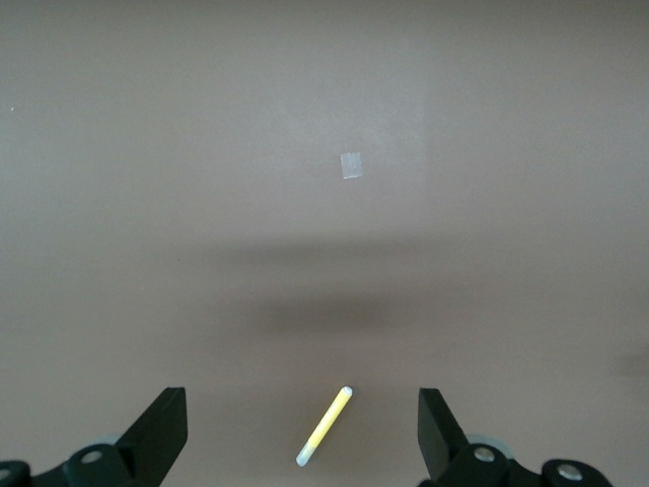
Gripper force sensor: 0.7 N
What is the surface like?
Plain, smooth and greyish

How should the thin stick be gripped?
Gently, across its middle

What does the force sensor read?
The gripper force sensor reads 0.7 N.

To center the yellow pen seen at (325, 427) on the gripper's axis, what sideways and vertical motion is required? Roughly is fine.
Right by 6 millimeters / down by 215 millimeters.

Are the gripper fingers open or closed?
Open

